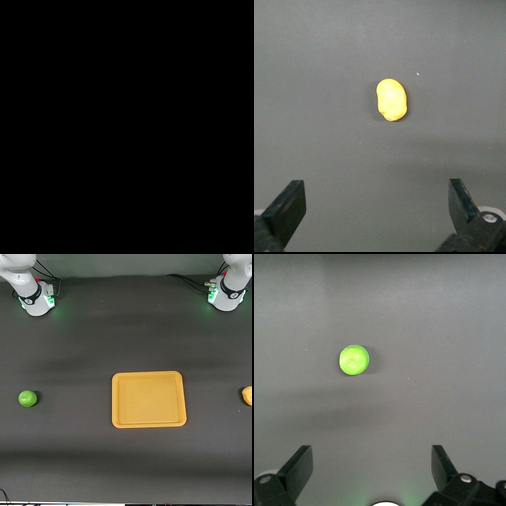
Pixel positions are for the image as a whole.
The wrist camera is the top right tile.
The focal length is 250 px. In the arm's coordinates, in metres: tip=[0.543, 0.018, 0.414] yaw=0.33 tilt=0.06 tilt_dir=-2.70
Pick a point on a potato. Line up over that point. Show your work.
Potato: at (391, 100)
Where the gripper would land: (399, 114)
Error right in the image ≈ -0.018 m
Error up in the image ≈ 0.031 m
Image right, in the arm's axes = (cos(yaw), sin(yaw)) = (cos(0.33), sin(0.33)) = (0.946, 0.324)
Image up, in the arm's axes = (-sin(yaw), cos(yaw)) = (-0.324, 0.946)
Move = error right × image right + error up × image up = -0.018 × (0.946, 0.324) + 0.031 × (-0.324, 0.946) = (-0.027, 0.023) m
New position = tip + move = (0.543, 0.018) + (-0.027, 0.023) = (0.516, 0.041) m
Length of the move = √((-0.027)² + 0.023²) = 0.035 m
Already lined up (within 0.02 m)? 0.035 ≥ 0.02, so no
